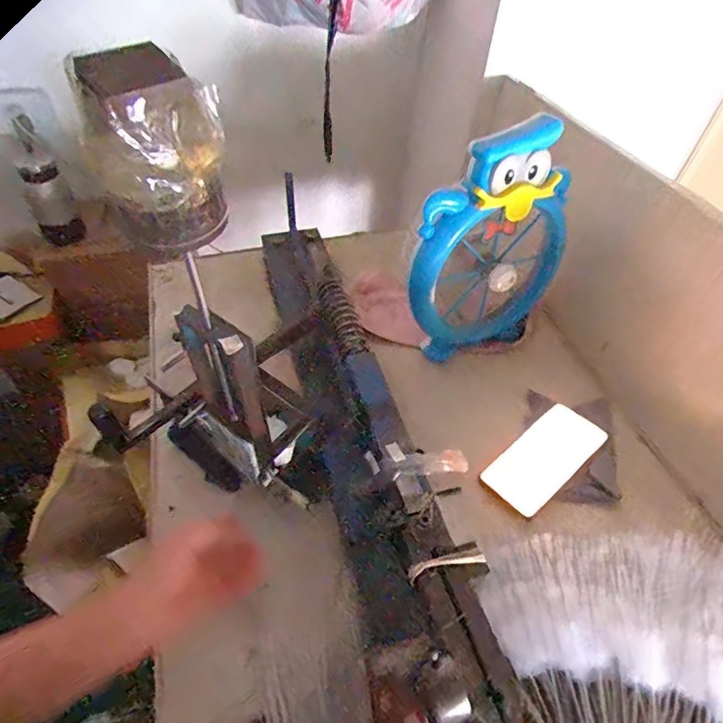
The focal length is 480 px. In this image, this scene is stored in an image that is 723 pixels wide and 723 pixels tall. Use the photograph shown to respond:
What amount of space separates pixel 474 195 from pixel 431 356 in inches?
10.02

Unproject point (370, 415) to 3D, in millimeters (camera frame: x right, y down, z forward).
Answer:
(10, 56, 491)

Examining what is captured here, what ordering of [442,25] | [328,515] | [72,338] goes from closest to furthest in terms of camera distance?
[72,338] < [328,515] < [442,25]

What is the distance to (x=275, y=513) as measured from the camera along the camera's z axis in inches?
18.58

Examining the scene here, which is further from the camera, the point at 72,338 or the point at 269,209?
the point at 269,209

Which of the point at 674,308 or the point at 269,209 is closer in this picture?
the point at 674,308

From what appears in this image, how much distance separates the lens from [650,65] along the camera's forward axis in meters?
1.133

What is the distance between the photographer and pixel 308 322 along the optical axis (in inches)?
23.92

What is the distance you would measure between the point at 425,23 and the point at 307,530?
98.2 cm

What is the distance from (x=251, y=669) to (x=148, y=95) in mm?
454

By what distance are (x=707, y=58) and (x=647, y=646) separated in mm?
1425

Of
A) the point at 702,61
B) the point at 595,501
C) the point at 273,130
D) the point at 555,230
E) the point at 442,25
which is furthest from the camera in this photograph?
the point at 702,61

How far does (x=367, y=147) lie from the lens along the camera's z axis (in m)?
1.054

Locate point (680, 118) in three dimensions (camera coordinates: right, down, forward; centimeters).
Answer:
(85.3, -65.0, 127.6)

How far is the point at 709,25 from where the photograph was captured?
1.113 meters

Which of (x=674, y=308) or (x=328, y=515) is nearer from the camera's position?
(x=328, y=515)

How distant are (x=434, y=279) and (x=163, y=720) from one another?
524 mm

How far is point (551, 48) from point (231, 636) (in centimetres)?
110.7

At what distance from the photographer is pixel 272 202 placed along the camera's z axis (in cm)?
122.3

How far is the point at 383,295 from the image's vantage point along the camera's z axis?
0.800 m

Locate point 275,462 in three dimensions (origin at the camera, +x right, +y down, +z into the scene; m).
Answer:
(-0.087, 0.102, 0.482)

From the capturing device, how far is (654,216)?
56.9 cm

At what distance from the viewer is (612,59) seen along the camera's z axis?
3.487 ft
